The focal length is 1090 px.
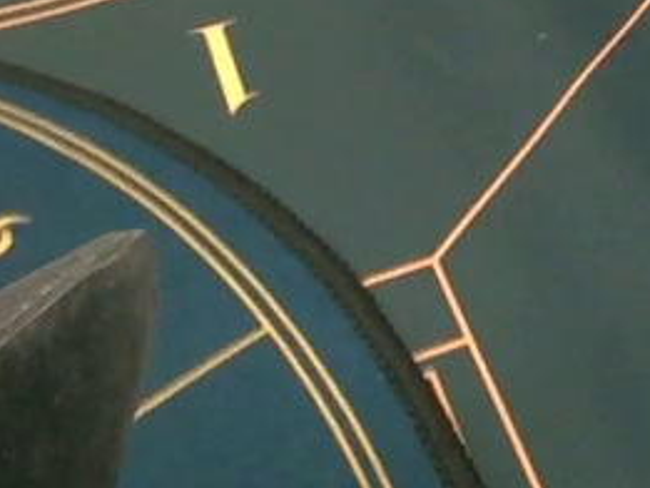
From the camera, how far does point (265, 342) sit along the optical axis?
0.297 metres

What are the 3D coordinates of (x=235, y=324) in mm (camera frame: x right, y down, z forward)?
(-23, 21, 301)

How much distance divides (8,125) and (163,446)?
0.127m

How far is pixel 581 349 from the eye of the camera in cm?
28.7

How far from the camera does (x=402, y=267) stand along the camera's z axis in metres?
0.309

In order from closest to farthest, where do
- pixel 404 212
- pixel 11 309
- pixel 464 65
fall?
pixel 11 309, pixel 404 212, pixel 464 65

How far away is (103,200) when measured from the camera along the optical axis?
0.331 meters

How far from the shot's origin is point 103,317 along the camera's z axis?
0.135 m

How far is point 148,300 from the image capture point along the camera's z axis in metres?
0.155

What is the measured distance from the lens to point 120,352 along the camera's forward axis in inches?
5.60

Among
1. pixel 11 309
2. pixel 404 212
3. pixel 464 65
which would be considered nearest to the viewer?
pixel 11 309

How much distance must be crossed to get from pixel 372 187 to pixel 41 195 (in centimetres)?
9.8

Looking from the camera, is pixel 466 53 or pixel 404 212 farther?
pixel 466 53

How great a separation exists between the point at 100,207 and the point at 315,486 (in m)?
0.110

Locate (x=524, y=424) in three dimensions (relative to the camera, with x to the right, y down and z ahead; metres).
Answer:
(0.051, 0.045, 0.276)

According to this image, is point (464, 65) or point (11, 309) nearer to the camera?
point (11, 309)

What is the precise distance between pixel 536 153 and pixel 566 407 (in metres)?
0.085

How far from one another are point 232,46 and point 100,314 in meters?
0.249

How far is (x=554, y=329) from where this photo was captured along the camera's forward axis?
0.955 feet

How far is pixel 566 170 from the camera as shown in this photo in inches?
12.67

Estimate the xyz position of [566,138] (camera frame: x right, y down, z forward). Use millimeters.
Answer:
(75, -33, 329)

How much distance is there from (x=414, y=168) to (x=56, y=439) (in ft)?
0.716
